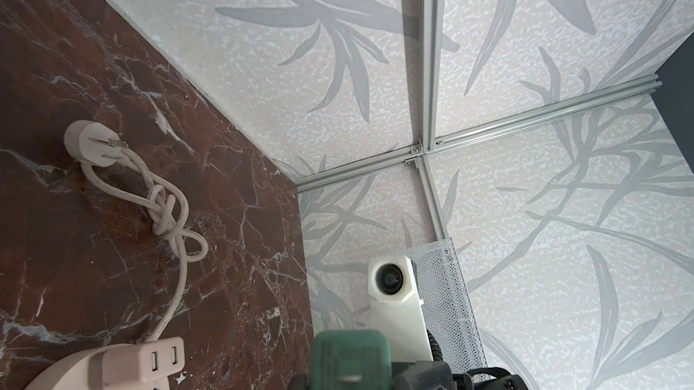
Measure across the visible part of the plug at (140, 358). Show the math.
True size ≈ 2.6 cm
Opposite edges: (138, 344), (146, 382)
Apparent size = √((146 - 138)² + (382 - 344)²) = 39 px
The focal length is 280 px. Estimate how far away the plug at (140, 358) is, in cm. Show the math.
Distance = focal length · true size / apparent size = 280 · 2.6 / 39 = 18.7 cm
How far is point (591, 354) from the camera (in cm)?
61.3
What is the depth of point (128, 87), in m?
0.33
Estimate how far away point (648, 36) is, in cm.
58.0
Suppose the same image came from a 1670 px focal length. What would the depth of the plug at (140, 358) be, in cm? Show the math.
Distance = focal length · true size / apparent size = 1670 · 2.6 / 39 = 111.3 cm
